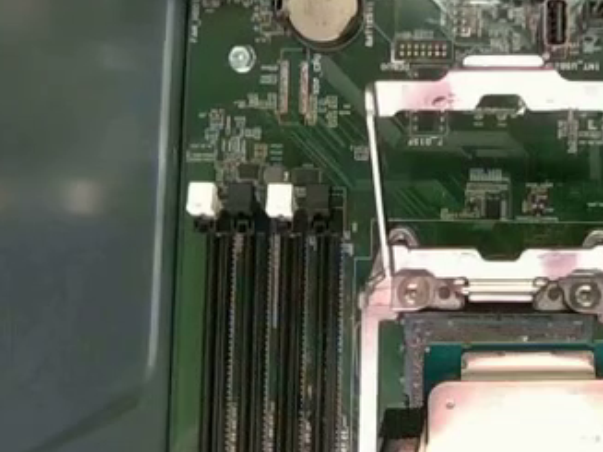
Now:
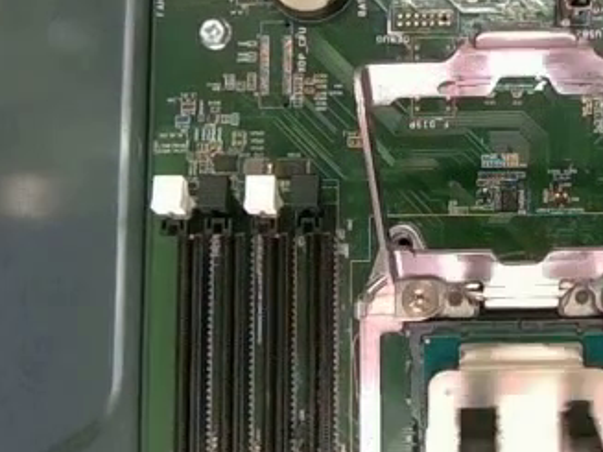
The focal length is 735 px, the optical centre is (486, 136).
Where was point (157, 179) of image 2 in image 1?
[192, 185]
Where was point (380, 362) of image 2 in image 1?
[378, 346]
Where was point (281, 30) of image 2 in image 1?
[298, 56]
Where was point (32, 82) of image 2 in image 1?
[94, 103]
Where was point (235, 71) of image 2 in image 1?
[258, 91]
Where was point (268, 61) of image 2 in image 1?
[287, 84]
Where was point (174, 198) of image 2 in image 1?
[205, 201]
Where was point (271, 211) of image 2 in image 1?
[288, 214]
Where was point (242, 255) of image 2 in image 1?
[262, 251]
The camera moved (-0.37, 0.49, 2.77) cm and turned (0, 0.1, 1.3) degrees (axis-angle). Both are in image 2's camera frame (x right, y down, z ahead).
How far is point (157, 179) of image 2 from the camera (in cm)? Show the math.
Same point in image 1: (192, 185)
Lens distortion: small
Without the rotation = (192, 185) rotated by (0, -0.1, -1.3) degrees = (192, 192)
Parallax in x = 192 - 157 = 35 px
Pixels from centre = 192 - 486 = -294 px
Depth = (focal length · move right - pixels from centre · move ahead) / parallax = (735 · (-0.37) - (-294) · 2.77) / 35 = (-271.95 - (-814.38)) / 35 = 542.43 / 35 = 15.5 cm
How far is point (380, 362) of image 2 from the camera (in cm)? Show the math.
Same point in image 1: (378, 346)
Lens distortion: small
Without the rotation = (378, 346) rotated by (0, -0.1, -1.3) degrees = (381, 348)
Parallax in y = 348 - 362 = -14 px
Pixels from centre = 348 - 136 = 212 px
Depth = (focal length · move down - pixels from centre · move ahead) / parallax = (735 · 0.49 - 212 · 2.77) / (-14) = (360.15 - 587.24) / (-14) = -227.09 / (-14) = 16.2 cm
